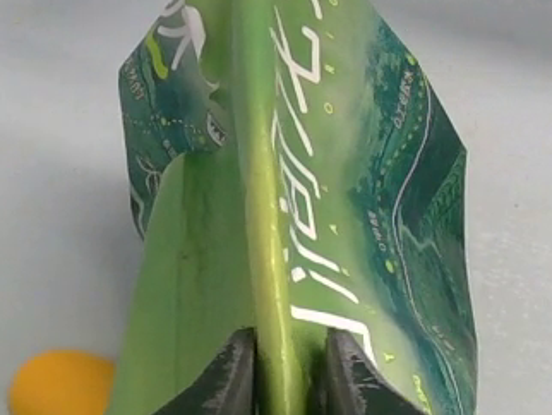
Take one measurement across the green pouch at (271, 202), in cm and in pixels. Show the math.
Real size ≈ 13.6 cm
Opposite edges: (131, 191), (461, 218)
Size in the image = √((461 - 131)² + (218 - 191)²) = 331 px
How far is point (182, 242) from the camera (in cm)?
19.4
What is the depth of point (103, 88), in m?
0.374
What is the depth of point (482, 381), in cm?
34.3
